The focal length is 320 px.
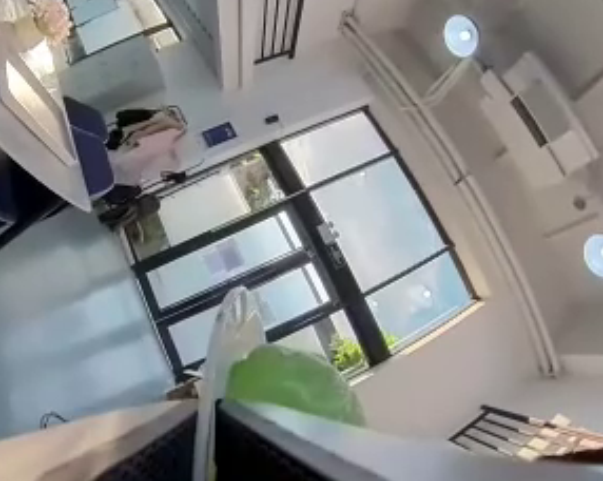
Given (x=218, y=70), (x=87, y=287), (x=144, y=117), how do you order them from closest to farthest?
(x=87, y=287)
(x=144, y=117)
(x=218, y=70)

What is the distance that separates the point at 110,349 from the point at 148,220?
225.4 cm

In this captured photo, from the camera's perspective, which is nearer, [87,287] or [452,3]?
[87,287]

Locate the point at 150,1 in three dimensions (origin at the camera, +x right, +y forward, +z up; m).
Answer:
(-2.570, 4.808, 4.670)

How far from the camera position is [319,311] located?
4371mm

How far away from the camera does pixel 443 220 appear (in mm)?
5023

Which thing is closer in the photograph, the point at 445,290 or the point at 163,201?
the point at 163,201

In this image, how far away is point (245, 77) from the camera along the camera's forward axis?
14.819 ft

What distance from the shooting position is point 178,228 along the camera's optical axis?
4.135 metres

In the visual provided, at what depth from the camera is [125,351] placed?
2.523 m

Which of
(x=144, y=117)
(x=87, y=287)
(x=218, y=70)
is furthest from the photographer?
(x=218, y=70)

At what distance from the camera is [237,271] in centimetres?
425.7

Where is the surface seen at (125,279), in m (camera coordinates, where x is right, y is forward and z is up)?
(-2.099, 3.428, -0.480)

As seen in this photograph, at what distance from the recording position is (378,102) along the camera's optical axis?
17.106ft

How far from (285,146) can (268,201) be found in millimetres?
930

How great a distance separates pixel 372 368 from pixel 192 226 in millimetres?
3109

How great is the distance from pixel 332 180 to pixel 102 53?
413.7 cm

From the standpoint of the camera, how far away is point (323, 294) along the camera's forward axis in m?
4.443

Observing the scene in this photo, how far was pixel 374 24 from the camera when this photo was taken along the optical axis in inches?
201.15

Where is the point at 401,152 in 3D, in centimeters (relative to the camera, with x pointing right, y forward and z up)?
(163.5, 519.9, 138.6)

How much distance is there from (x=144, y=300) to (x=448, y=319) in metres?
4.322

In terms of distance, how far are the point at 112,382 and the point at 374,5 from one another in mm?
6206

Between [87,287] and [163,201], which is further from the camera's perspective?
[163,201]
